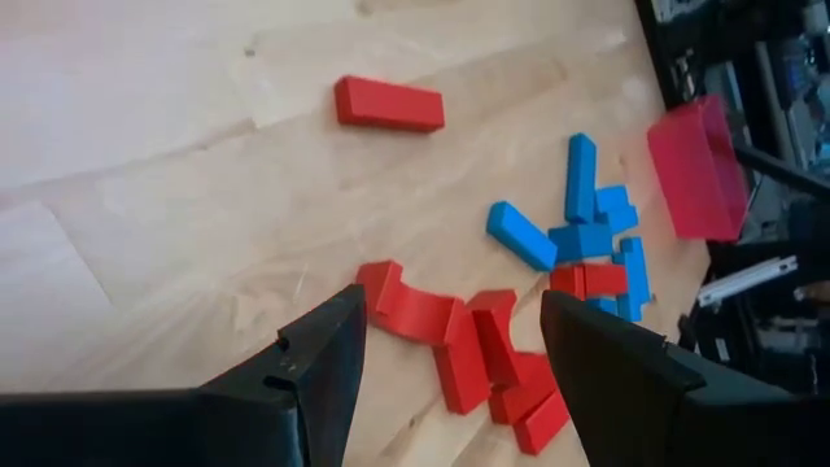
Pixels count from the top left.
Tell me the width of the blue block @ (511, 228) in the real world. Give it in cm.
It measures about 2.8 centimetres.
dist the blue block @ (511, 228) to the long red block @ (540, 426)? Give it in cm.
Looks like 15.1 centimetres.
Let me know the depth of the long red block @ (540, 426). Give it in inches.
The long red block @ (540, 426) sits about 12.5 inches away.
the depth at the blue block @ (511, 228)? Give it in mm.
About 324 millimetres from the camera.
